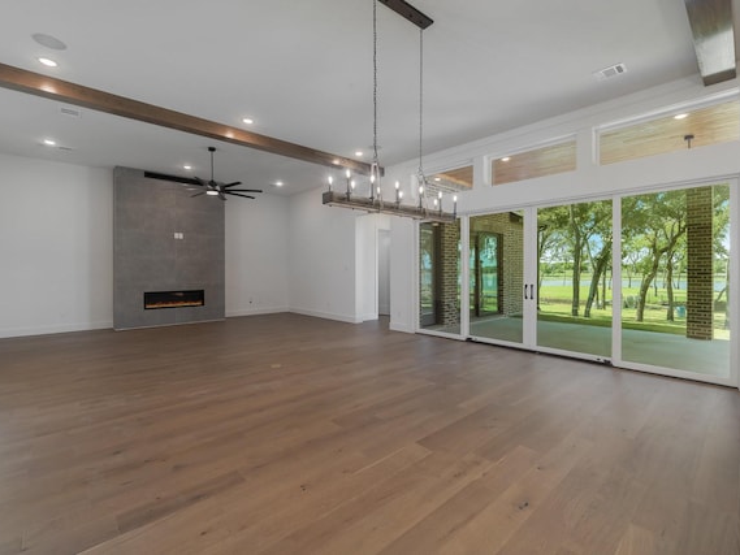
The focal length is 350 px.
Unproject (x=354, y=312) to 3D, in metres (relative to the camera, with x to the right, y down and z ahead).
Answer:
(-0.37, 0.88, 8.85)

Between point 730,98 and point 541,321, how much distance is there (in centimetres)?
354

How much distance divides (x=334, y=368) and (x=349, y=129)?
12.5ft

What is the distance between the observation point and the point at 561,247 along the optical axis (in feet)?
17.8

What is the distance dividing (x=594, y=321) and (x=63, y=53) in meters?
7.42

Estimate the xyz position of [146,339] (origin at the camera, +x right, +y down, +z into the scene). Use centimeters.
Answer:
(-425, 119, 695)

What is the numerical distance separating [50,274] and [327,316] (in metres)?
5.95

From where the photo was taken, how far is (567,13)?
3147mm

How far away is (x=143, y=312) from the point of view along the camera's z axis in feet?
27.3

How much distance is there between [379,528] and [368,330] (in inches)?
231

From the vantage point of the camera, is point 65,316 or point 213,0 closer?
point 213,0

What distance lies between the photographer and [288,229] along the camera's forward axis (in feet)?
36.2

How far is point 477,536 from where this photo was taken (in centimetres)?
176

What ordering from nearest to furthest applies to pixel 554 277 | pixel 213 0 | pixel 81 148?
pixel 213 0 < pixel 554 277 < pixel 81 148

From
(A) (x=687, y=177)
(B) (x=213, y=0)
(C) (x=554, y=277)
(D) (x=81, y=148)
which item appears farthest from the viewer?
(D) (x=81, y=148)

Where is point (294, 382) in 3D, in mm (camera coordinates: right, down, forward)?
(-882, 1247, 4234)

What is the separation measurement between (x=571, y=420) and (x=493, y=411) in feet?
2.17

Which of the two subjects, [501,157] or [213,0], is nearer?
[213,0]

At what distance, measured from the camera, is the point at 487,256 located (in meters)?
6.55

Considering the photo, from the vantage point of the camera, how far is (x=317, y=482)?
2.26 m

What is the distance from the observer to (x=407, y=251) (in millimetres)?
7469

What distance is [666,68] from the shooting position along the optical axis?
3921 millimetres

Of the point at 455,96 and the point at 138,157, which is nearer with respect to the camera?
the point at 455,96
